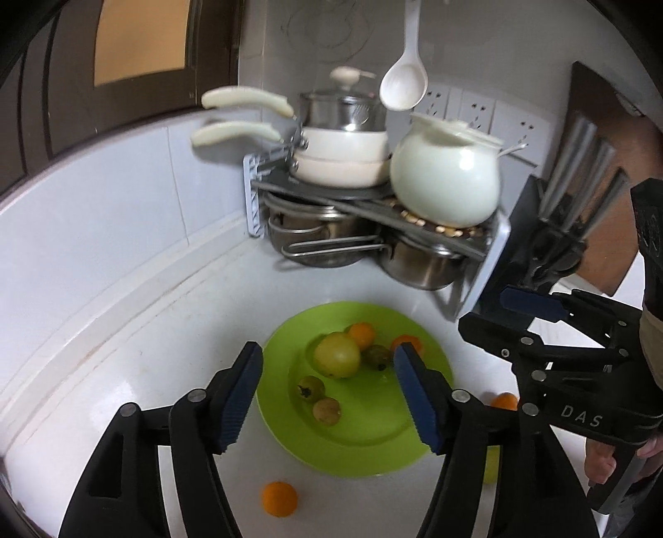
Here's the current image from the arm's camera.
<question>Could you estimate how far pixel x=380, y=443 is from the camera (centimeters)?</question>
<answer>I'd say 20.9 centimeters.</answer>
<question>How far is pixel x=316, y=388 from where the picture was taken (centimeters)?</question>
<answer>Depth: 23.6 centimeters.</answer>
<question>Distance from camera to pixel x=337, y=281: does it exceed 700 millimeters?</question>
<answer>No.</answer>
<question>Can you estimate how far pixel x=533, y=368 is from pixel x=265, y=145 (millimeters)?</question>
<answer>roughly 483 millimeters</answer>
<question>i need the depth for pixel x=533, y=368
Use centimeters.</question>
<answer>Roughly 7.9 centimeters.</answer>
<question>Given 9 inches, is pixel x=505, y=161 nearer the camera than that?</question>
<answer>No.</answer>
